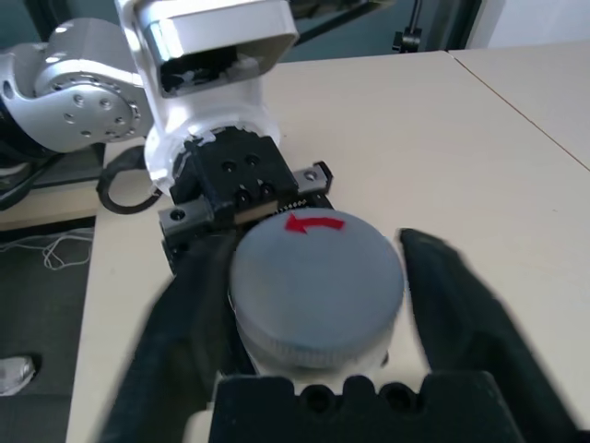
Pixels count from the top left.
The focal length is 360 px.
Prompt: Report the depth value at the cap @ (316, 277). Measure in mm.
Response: About 107 mm.

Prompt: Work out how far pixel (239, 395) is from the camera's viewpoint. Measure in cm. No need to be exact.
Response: About 6 cm.

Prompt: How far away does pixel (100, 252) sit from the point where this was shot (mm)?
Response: About 363 mm.

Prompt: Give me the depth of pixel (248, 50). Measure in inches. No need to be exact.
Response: About 5 in.

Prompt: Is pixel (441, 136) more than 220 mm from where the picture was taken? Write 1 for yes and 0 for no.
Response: 1

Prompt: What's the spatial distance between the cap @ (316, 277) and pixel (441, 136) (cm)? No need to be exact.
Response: About 49 cm.

